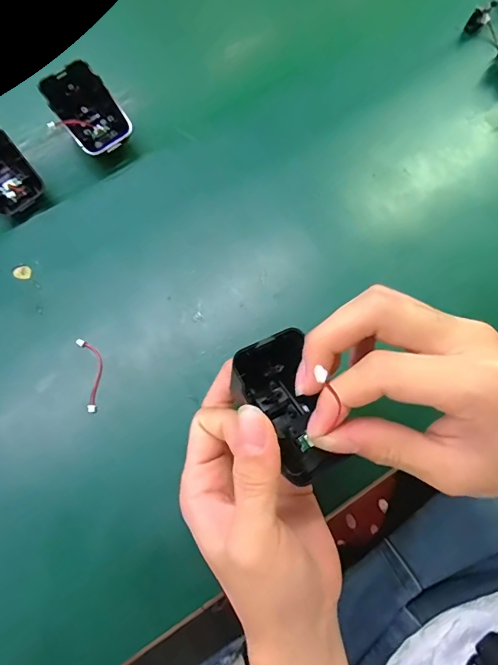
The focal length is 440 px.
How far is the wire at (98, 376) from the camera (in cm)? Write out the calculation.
Edges: (80, 338), (93, 414)
Actual size: about 5.3 cm
Apparent size = sqrt((93 - 80)^2 + (414 - 338)^2) = 77 px
Distance = focal length * actual size / apparent size = 440 * 5.3 / 77 = 30.3 cm
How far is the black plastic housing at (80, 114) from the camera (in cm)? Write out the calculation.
Edges: (60, 71), (116, 149)
Actual size: about 7.7 cm
Apparent size = sqrt((116 - 60)^2 + (149 - 71)^2) = 96 px
Distance = focal length * actual size / apparent size = 440 * 7.7 / 96 = 35.3 cm
